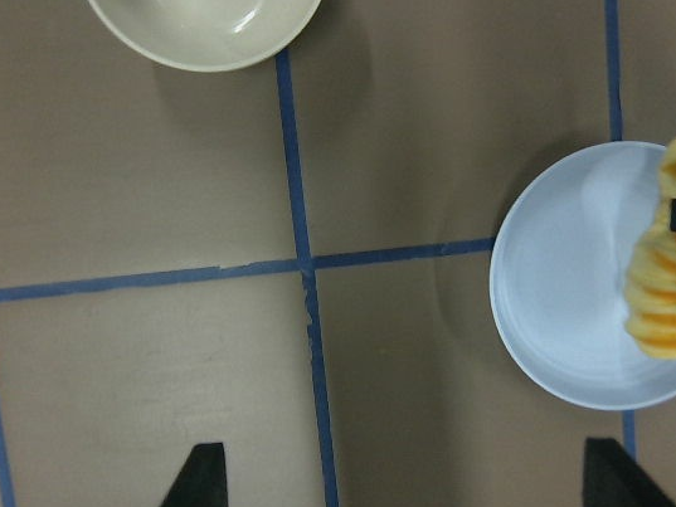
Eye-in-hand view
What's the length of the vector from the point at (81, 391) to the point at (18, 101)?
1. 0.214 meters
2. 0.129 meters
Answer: 1
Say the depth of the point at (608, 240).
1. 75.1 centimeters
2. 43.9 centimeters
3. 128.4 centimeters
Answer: 2
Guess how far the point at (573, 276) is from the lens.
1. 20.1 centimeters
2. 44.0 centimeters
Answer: 2
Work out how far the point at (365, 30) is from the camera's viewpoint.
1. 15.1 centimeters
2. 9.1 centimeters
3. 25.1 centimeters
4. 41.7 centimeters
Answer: 4
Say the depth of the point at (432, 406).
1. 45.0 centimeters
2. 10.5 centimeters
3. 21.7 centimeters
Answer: 1
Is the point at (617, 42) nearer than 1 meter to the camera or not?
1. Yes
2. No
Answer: 1
